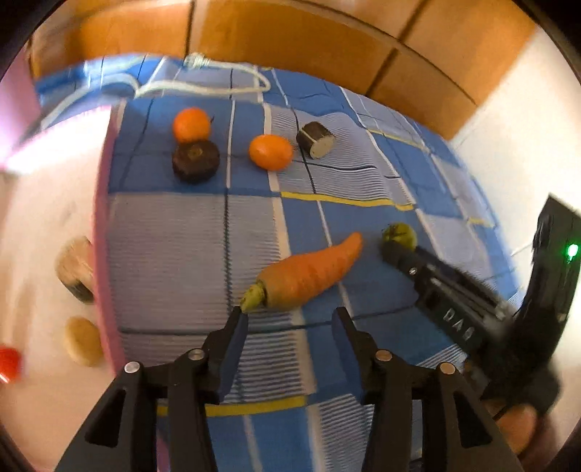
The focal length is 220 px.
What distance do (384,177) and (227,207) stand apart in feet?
0.620

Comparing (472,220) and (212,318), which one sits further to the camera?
(472,220)

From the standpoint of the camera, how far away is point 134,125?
166 mm

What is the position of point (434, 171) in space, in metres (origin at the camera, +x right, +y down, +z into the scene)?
(0.256, -0.144, 0.312)

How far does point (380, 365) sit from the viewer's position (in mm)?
68

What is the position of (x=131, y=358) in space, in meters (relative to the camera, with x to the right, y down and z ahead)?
(-0.090, 0.061, 0.094)

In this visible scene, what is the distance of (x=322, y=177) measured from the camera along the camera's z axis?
208 mm

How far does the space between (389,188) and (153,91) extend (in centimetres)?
30.7

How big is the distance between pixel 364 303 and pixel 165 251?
0.144m

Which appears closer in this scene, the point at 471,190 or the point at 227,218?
the point at 227,218

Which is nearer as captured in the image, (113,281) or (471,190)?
(113,281)

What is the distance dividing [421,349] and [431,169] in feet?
1.018

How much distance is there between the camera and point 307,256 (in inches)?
5.33

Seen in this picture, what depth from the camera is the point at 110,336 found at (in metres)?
0.080

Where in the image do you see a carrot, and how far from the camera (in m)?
(309, 272), 0.127 m

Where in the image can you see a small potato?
[82, 341]

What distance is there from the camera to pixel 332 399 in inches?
4.60

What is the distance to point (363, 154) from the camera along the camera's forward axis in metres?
0.237

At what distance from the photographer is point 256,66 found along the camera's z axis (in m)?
0.287
